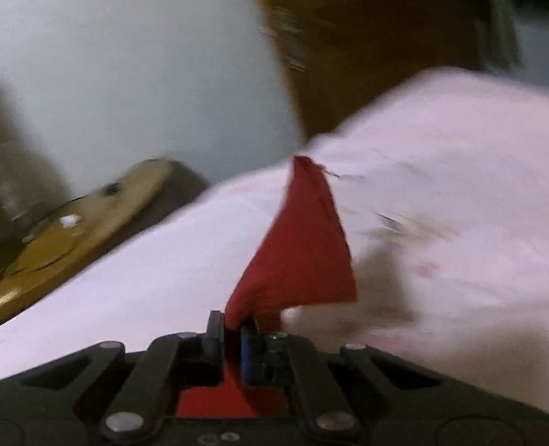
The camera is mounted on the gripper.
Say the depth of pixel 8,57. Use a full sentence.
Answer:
From the viewpoint of this photo, pixel 8,57 is 727 millimeters away.
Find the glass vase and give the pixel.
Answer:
I don't see any glass vase in this image.
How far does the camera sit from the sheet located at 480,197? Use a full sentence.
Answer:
The estimated depth of the sheet located at 480,197 from the camera is 282 millimeters.
